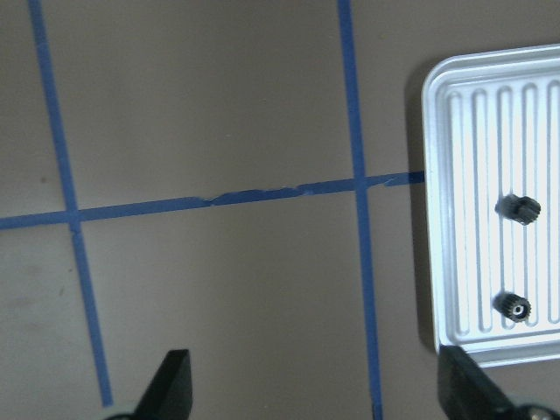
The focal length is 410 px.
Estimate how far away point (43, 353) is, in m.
0.362
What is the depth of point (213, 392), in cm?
36.8
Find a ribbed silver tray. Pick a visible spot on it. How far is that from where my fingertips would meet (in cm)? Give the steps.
Where the fingertips would meet: at (311, 356), depth ~ 16.0 cm
Ribbed silver tray: at (464, 175), depth ~ 33.5 cm
Ahead = object depth - fingertip depth = 33.5 - 16.0 = 17.5 cm
Right of the fingertips ~ 13.8 cm
Down from the fingertips ~ -8.6 cm
Distance = sqrt(ahead**2 + right**2 + down**2) = sqrt(17.5**2 + 13.8**2 + (-8.6)**2) = 23.9 cm
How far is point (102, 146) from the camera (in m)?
0.332
